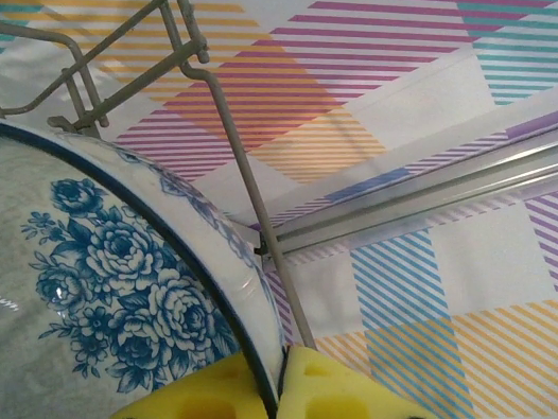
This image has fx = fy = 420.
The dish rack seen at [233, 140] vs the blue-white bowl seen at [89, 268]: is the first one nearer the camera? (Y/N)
N

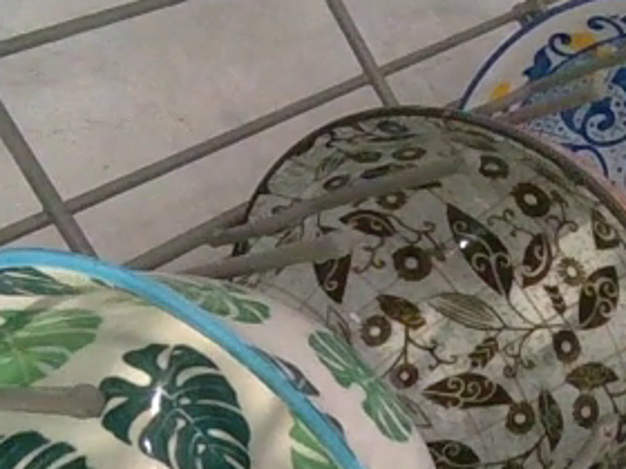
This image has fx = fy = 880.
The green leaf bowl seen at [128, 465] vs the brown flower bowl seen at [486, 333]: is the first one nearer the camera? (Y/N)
Y

